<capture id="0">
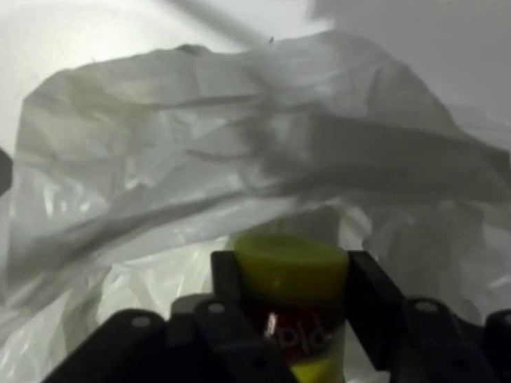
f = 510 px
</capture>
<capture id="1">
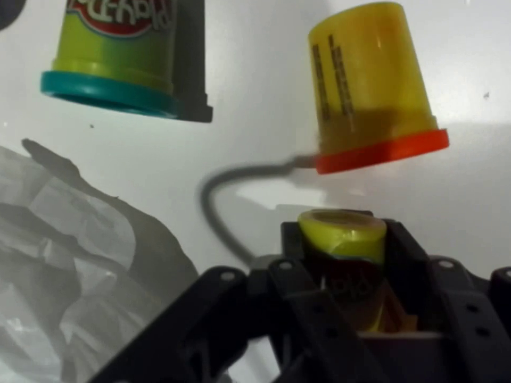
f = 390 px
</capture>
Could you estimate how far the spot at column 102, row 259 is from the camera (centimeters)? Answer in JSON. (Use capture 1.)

{"result_cm": 17.3}

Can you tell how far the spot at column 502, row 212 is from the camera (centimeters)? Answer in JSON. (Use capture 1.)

{"result_cm": 18.0}

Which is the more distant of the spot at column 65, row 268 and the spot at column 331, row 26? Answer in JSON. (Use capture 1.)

{"result": "spot at column 65, row 268"}

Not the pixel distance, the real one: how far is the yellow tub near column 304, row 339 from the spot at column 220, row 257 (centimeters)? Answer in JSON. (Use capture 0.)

{"result_cm": 3.4}

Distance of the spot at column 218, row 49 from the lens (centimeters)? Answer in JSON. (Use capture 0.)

{"result_cm": 17.5}

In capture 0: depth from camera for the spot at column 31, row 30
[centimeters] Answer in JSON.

{"result_cm": 17.3}

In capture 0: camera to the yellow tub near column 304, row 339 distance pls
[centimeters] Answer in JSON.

{"result_cm": 14.6}

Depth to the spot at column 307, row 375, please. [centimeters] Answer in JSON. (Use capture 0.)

{"result_cm": 14.4}

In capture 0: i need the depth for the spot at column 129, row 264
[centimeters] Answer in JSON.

{"result_cm": 19.0}

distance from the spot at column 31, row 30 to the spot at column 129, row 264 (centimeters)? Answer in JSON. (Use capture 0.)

{"result_cm": 9.1}

